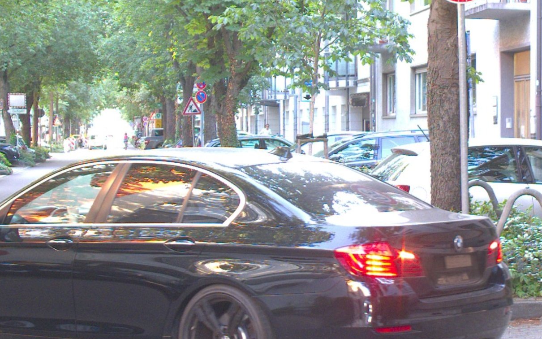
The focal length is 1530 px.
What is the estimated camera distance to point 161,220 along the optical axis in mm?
9712

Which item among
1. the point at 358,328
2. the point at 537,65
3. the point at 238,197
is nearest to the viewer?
the point at 358,328

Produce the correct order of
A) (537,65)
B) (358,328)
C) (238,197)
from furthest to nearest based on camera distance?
(537,65) → (238,197) → (358,328)

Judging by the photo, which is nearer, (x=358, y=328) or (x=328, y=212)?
(x=358, y=328)

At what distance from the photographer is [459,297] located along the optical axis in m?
8.83

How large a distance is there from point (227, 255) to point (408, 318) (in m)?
1.09

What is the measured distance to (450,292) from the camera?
345 inches

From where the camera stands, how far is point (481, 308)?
891cm

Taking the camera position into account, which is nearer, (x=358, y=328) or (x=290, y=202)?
(x=358, y=328)

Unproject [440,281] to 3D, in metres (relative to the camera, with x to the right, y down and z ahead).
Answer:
(0.96, 0.63, 8.73)

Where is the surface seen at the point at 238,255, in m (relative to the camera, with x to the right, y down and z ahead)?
(-0.19, 0.49, 8.76)

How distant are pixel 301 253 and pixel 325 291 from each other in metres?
0.47

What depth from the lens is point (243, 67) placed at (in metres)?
39.3

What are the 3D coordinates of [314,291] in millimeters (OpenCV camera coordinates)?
(242, 671, 8502)

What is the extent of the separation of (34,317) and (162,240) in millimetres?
1116

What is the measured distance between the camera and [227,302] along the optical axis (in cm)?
884

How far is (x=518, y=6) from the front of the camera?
32851mm

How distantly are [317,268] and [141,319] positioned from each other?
49.6 inches

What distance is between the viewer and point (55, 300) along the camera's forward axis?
31.8ft

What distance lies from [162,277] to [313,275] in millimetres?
1087

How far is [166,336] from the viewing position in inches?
360

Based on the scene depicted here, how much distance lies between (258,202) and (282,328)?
0.82m

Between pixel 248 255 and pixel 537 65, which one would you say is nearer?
pixel 248 255
